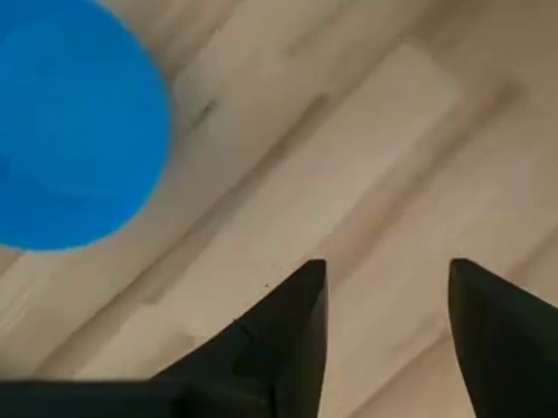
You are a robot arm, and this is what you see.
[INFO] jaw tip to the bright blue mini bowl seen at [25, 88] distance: 23 centimeters
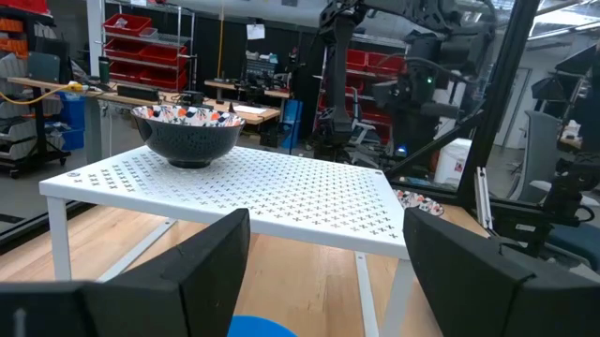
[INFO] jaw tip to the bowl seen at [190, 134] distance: 22 centimeters
